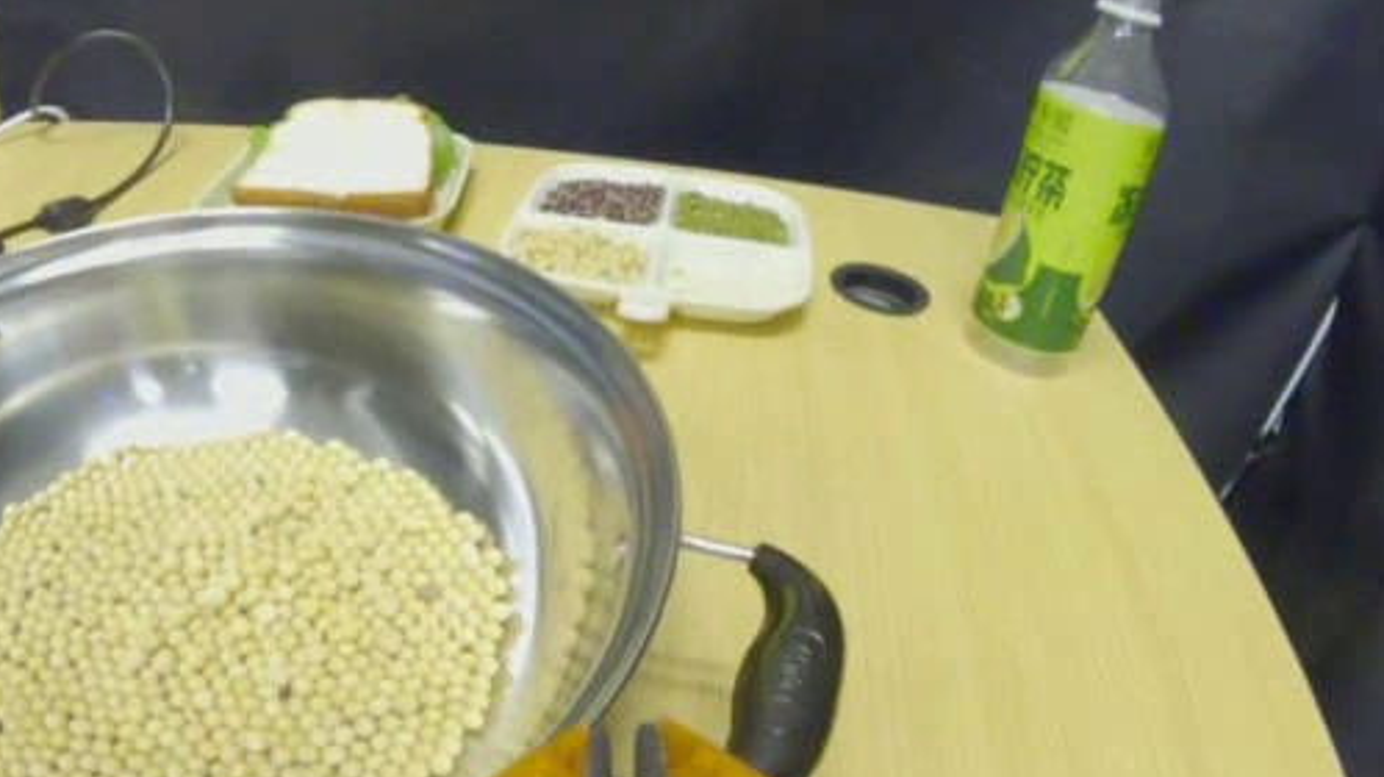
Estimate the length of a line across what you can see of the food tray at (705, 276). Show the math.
Real size ≈ 16.5 cm
Opposite edges: (508, 221), (809, 270)
Size in the image = √((809 - 508)² + (270 - 221)²) = 305 px
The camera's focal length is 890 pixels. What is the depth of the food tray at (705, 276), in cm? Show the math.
Depth = focal length × real size / size in the image = 890 × 16.5 / 305 = 48.1 cm
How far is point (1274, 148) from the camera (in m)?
0.602
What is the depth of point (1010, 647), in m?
0.263
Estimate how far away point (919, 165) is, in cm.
70.4
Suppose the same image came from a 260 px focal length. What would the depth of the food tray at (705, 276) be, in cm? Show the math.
Depth = focal length × real size / size in the image = 260 × 16.5 / 305 = 14.1 cm
